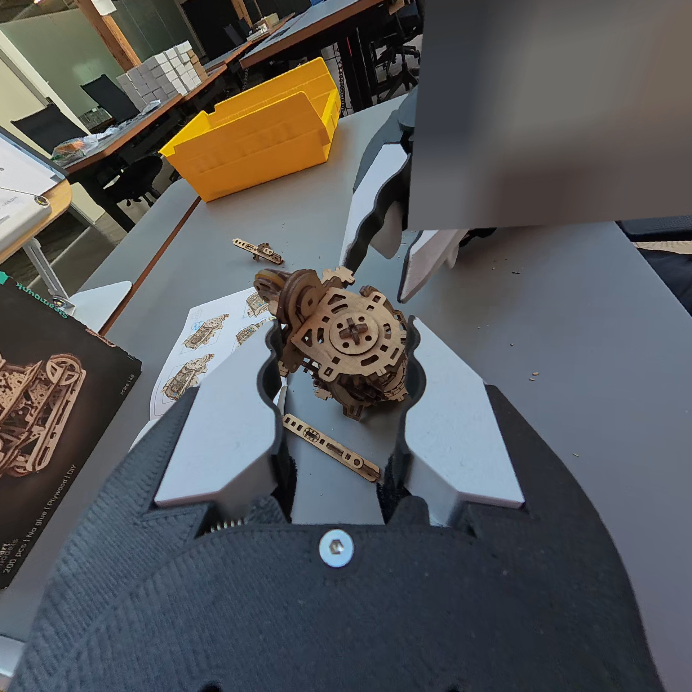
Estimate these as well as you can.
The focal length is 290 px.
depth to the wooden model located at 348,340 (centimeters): 13.9
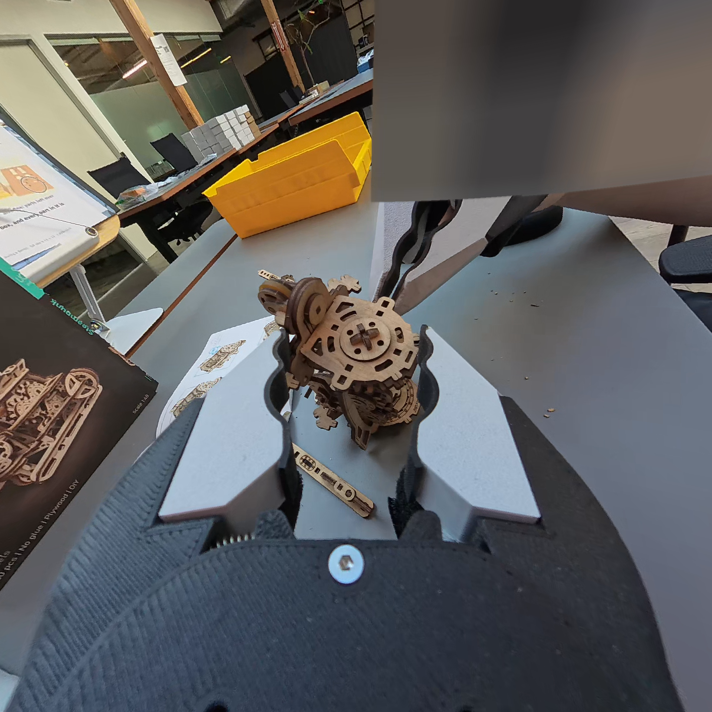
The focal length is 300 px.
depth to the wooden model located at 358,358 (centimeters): 13.5
